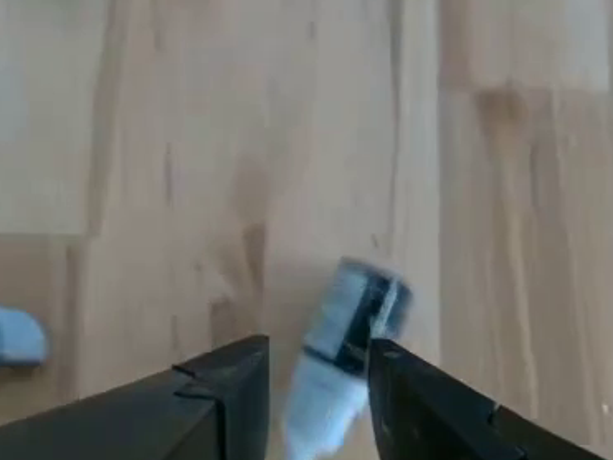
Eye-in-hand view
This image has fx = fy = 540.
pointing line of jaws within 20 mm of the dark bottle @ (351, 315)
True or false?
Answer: true
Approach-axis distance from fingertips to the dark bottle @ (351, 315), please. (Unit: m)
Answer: Roughly 0.008 m.
